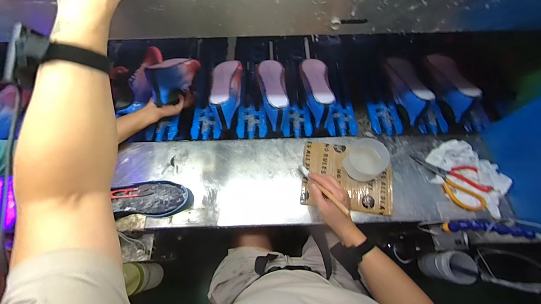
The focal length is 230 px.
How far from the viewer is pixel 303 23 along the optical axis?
374 mm

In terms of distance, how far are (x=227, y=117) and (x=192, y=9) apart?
0.34 metres

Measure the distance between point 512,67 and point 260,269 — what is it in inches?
33.62

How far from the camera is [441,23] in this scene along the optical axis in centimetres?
38.1

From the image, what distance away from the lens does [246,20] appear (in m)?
0.37

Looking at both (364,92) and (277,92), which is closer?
(277,92)

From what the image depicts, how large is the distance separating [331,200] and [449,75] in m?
0.60

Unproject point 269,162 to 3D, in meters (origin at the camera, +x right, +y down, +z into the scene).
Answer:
(-0.003, 0.029, 0.631)

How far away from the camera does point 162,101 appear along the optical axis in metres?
0.61

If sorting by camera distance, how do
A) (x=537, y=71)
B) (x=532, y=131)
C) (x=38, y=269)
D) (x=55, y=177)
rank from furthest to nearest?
(x=532, y=131) → (x=537, y=71) → (x=55, y=177) → (x=38, y=269)

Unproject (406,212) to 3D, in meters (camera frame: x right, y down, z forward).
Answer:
(0.354, 0.158, 0.595)

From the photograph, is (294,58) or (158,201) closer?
(158,201)

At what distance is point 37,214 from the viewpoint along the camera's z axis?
0.23 m

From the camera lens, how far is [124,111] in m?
0.68

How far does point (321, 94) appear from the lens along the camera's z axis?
655 mm

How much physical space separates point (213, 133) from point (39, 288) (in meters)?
0.56

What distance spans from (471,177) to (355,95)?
1.354ft

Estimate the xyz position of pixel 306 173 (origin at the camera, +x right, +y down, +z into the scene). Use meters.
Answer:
(0.090, 0.055, 0.569)

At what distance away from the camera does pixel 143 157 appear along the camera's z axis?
2.107 feet

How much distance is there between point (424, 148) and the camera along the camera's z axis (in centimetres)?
65.4

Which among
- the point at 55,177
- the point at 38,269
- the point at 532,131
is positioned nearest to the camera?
the point at 38,269

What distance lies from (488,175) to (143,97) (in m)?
1.01

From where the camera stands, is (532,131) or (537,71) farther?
(532,131)
